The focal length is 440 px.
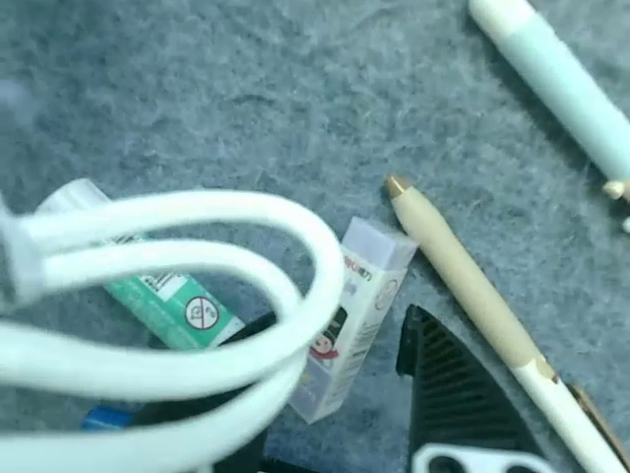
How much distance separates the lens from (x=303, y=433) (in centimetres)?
15.2

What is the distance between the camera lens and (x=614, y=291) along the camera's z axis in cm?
13.2

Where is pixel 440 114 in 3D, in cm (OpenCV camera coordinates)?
(3.2, -3.4, 12.5)

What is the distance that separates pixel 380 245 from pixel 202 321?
5.5 centimetres

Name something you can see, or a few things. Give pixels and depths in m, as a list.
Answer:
- pale pen (551, 69): 0.113 m
- eraser (353, 315): 0.121 m

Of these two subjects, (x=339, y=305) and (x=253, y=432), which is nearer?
(x=253, y=432)

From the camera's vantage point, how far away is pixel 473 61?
0.399ft

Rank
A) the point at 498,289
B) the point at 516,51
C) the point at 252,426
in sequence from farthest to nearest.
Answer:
the point at 498,289 → the point at 516,51 → the point at 252,426

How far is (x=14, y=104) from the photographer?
0.439ft

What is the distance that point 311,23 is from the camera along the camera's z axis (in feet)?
0.40

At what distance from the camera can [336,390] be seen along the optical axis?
0.13 meters

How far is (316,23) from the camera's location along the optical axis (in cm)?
12.2

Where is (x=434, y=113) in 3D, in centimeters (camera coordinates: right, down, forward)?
(3.0, -3.5, 12.5)

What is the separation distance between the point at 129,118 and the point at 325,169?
2.36 inches

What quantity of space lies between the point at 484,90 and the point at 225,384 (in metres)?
0.10

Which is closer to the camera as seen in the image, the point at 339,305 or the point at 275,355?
the point at 275,355

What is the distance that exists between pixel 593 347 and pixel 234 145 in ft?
0.41

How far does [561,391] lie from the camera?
0.434ft
